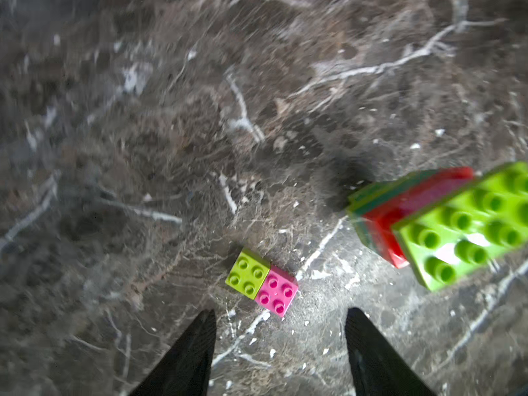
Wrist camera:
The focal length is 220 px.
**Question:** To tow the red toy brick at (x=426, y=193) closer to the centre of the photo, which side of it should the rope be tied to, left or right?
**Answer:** left

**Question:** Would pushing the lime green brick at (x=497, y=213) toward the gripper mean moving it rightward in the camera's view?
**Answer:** no

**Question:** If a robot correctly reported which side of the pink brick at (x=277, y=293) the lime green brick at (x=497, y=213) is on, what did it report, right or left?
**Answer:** right

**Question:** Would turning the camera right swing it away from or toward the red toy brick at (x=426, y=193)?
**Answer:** toward

